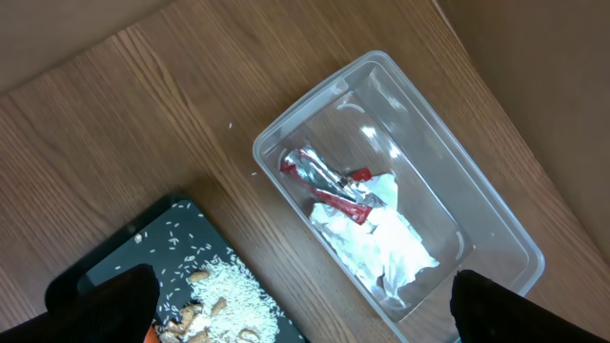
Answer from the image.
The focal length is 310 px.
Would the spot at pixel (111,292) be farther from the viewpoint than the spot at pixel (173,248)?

No

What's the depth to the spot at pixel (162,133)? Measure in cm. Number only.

39.5

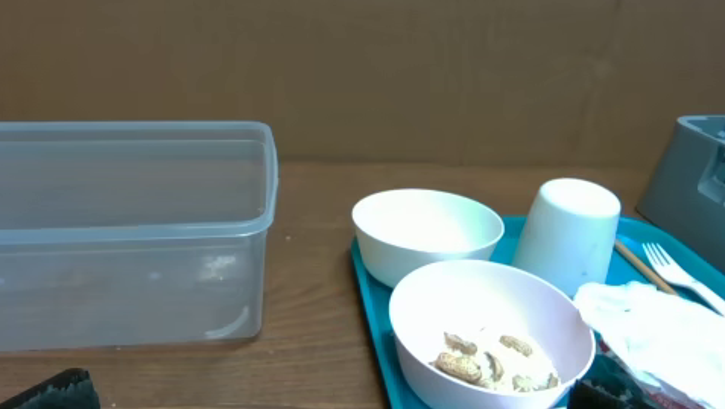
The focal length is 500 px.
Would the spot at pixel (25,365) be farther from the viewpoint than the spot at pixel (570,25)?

No

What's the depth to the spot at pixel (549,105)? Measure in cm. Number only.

61.4

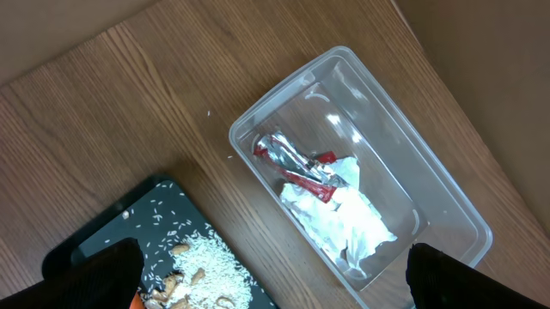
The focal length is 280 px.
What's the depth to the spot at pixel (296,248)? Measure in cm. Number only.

41.1

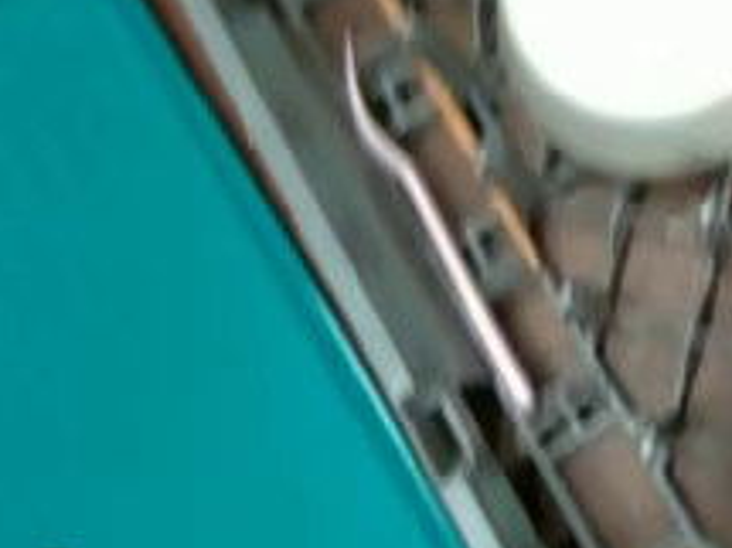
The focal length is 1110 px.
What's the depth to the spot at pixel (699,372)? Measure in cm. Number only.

40.5

